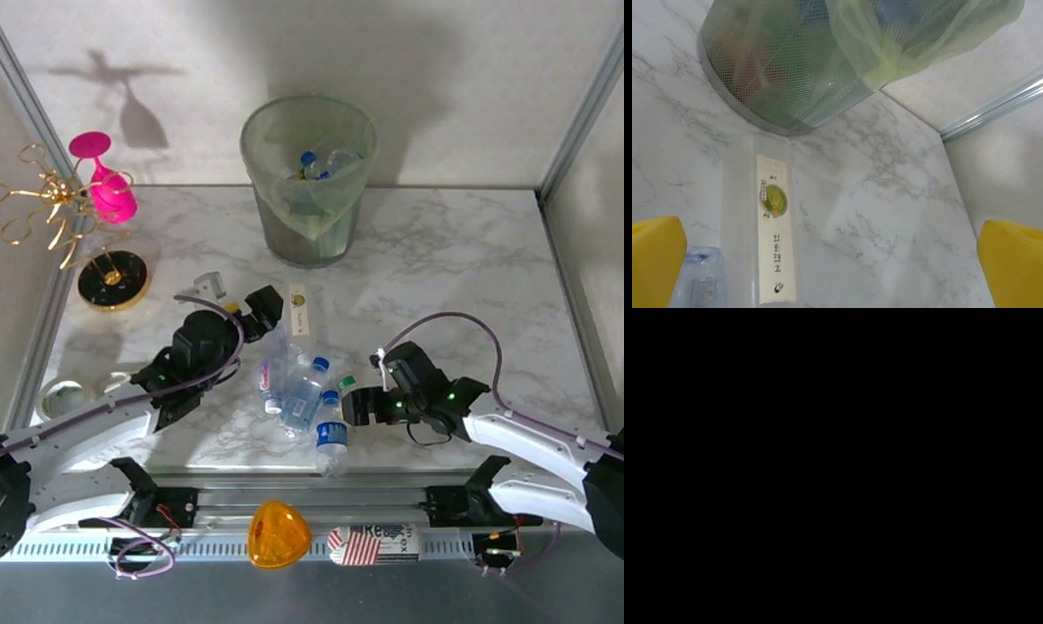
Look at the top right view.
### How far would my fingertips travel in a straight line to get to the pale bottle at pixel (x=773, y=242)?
16 centimeters

